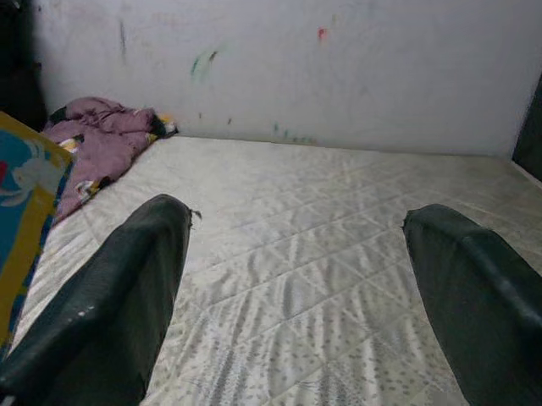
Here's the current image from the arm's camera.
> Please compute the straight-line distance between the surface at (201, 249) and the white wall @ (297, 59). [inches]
roughly 31.3 inches
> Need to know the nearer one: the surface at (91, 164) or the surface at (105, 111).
the surface at (91, 164)
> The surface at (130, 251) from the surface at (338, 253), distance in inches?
roughly 26.9 inches
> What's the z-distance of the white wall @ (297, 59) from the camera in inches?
roughly 47.0 inches
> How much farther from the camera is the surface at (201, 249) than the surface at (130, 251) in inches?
roughly 25.9 inches
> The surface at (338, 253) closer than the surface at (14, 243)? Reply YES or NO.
NO
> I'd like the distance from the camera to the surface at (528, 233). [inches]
roughly 31.9 inches
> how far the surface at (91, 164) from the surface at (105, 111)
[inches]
roughly 15.3 inches
